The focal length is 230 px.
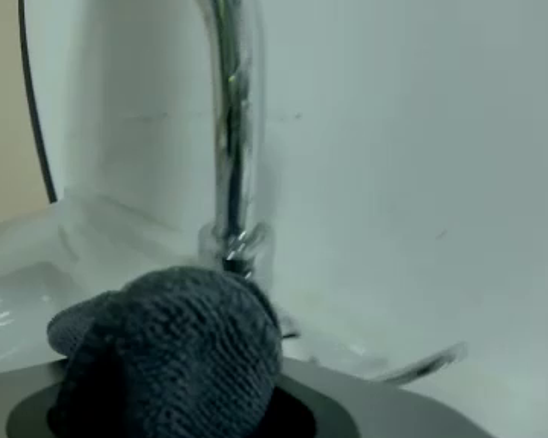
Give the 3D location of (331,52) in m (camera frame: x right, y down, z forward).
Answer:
(0.042, -0.101, 0.133)

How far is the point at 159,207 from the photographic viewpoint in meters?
0.27

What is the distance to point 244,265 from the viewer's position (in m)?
0.13

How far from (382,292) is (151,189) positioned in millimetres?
269

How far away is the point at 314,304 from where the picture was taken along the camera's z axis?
7.53 inches

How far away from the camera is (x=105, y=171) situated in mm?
312

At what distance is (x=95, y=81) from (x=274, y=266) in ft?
1.23

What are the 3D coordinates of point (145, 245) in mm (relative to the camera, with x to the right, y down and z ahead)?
(-179, 37, 286)

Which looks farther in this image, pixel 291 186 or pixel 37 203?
pixel 37 203

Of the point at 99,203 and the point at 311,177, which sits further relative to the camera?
the point at 99,203

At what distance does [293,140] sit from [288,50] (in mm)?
62

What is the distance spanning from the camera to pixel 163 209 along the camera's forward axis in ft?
0.87

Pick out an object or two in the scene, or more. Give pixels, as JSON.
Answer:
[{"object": "cloth", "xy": [171, 376]}]

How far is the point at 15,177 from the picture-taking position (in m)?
0.41

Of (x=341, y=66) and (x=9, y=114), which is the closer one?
(x=341, y=66)

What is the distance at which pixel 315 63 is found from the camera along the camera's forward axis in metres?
0.14

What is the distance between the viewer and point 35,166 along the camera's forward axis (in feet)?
1.51
